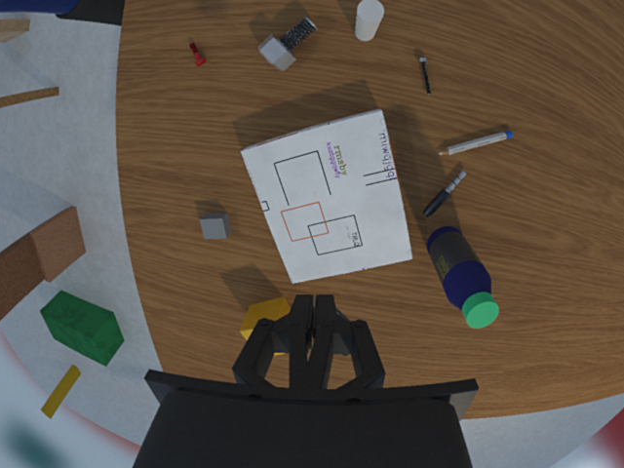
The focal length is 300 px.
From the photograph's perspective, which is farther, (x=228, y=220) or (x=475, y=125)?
(x=228, y=220)

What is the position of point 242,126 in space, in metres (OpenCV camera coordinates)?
(-0.073, -0.112, 0.290)

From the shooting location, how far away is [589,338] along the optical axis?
37.3 cm

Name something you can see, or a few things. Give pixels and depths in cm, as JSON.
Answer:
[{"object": "box", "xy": [331, 197], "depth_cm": 28.7}, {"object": "cylinder", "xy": [368, 19], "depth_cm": 16.6}, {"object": "bottle", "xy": [462, 276], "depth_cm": 23.6}, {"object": "bolt", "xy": [284, 46], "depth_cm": 22.8}, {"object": "plug", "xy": [442, 196], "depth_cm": 28.8}, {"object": "pencil", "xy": [477, 142], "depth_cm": 26.0}]

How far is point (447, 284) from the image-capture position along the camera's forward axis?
250 millimetres

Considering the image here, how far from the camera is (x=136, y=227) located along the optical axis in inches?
14.36

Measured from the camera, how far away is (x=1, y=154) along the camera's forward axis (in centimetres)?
122.2

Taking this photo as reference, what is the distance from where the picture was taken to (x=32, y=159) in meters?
1.211

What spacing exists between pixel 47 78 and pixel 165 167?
5.252ft

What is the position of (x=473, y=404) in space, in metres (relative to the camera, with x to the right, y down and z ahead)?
(0.324, 0.348, 0.472)

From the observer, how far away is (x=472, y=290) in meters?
0.223

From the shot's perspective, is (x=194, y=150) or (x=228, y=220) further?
(x=228, y=220)

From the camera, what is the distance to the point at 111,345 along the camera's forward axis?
63.83 inches

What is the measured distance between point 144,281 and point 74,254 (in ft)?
4.786

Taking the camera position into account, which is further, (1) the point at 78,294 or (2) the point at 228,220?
(1) the point at 78,294

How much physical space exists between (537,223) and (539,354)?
286 mm

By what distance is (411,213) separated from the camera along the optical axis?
312 mm

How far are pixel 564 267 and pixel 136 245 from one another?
0.617 meters
